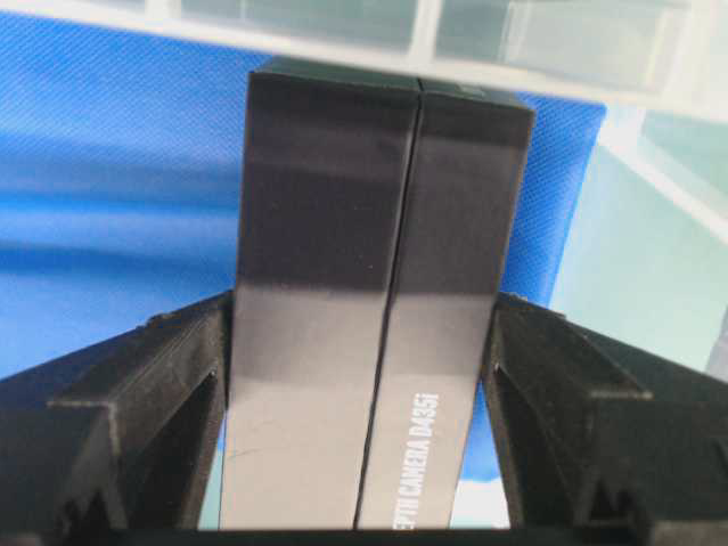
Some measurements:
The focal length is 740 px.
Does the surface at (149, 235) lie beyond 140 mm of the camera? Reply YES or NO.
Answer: YES
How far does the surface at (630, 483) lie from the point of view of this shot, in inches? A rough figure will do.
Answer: I'd estimate 3 in.
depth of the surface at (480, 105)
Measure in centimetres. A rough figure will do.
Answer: It's roughly 13 cm from the lens.
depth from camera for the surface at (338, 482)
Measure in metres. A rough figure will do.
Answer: 0.16 m, roughly.
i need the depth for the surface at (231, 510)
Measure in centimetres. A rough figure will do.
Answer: Around 16 cm.
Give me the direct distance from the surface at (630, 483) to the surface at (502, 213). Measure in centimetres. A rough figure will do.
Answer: Estimated: 6 cm.
